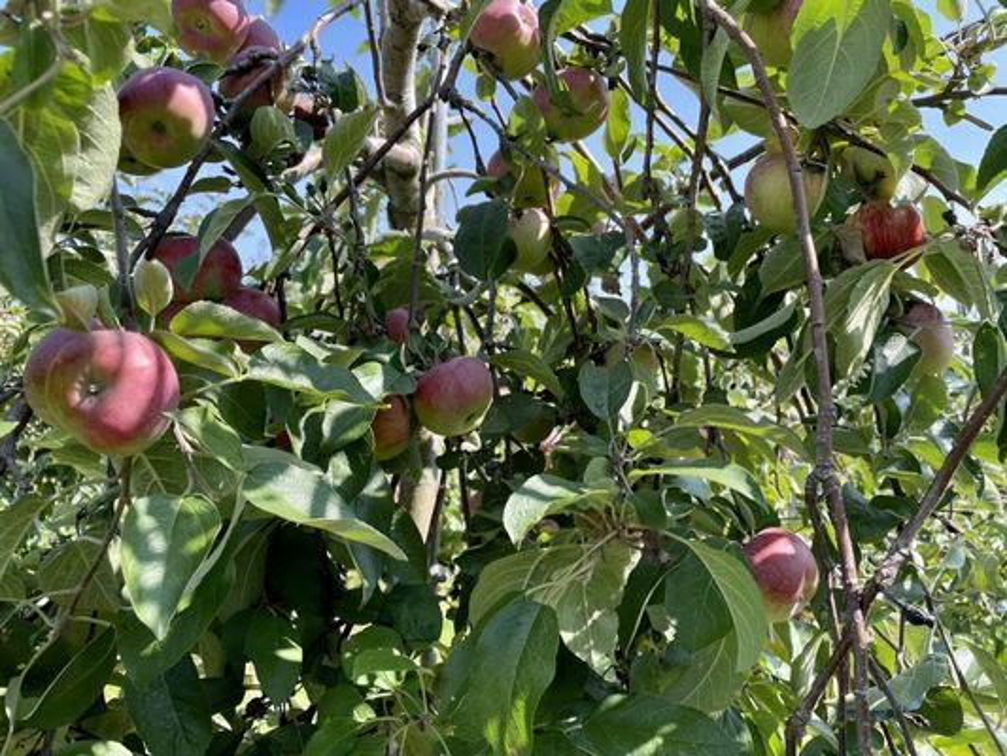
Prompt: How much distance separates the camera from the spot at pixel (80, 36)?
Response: 72.1 centimetres

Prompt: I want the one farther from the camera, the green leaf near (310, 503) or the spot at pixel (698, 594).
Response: The spot at pixel (698, 594)

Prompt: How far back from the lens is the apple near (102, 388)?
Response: 77.2 centimetres

